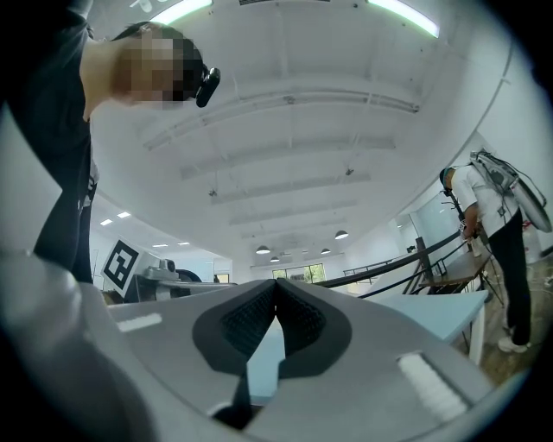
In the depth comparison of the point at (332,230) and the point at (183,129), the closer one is the point at (183,129).
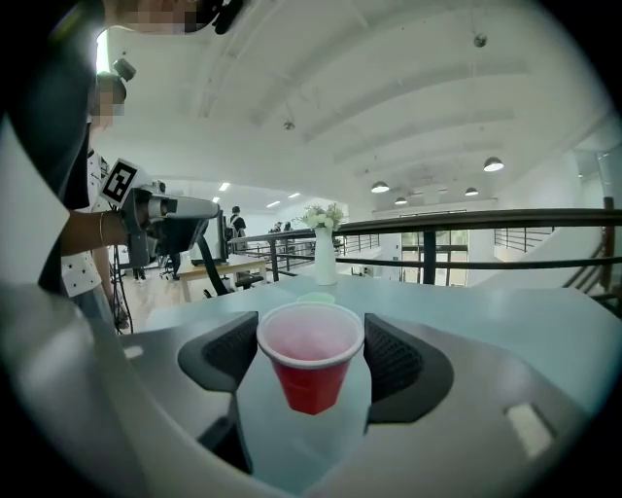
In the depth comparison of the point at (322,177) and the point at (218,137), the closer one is the point at (218,137).
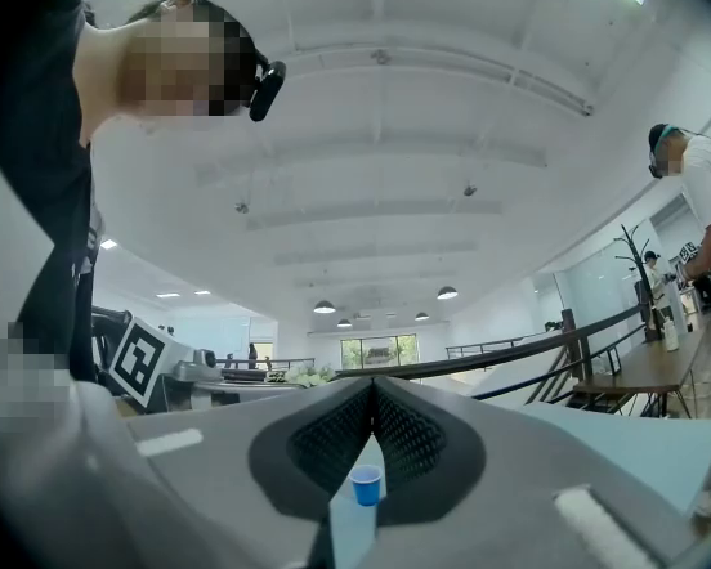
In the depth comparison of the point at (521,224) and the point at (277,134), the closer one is the point at (277,134).
